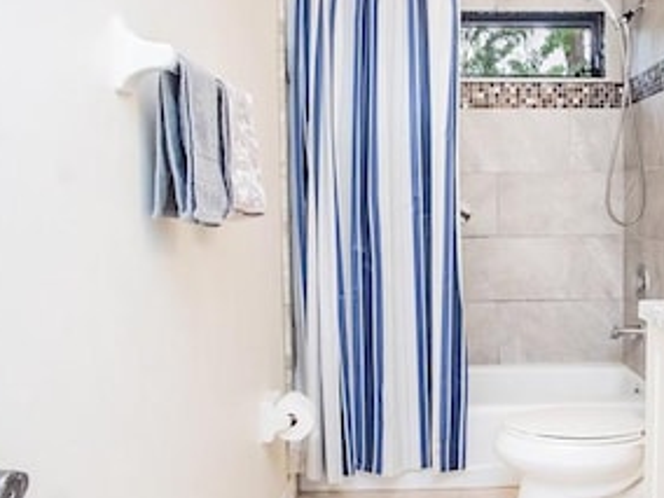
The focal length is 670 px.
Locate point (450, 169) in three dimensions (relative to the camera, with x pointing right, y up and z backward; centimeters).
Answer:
(47, 31, -255)

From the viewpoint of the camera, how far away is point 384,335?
2.64m

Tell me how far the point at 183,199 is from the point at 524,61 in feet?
7.94

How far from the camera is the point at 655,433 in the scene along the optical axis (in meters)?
1.34

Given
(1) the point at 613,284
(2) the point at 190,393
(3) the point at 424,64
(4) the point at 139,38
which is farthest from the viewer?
(1) the point at 613,284

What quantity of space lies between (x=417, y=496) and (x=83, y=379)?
193cm

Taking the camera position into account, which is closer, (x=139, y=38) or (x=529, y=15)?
(x=139, y=38)

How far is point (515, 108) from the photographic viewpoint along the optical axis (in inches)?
124

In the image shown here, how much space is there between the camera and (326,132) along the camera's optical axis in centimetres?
259

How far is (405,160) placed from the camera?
258 centimetres

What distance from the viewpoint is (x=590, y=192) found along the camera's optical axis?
313cm

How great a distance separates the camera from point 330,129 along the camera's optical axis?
2.59 m

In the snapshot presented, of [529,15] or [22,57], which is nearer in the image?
[22,57]

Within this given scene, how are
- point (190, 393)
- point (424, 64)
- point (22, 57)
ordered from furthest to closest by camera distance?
1. point (424, 64)
2. point (190, 393)
3. point (22, 57)

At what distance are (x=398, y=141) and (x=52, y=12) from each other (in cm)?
174

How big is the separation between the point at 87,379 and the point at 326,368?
1.62 meters

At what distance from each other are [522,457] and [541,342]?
3.62 feet

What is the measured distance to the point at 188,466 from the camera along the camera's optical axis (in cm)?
153

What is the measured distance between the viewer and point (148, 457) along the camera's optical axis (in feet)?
4.29

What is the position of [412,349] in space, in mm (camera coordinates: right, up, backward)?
(332, -396, -2638)

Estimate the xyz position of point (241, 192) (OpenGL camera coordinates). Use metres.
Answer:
(-0.18, 0.12, -1.49)

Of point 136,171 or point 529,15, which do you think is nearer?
point 136,171

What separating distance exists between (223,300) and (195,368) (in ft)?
0.89
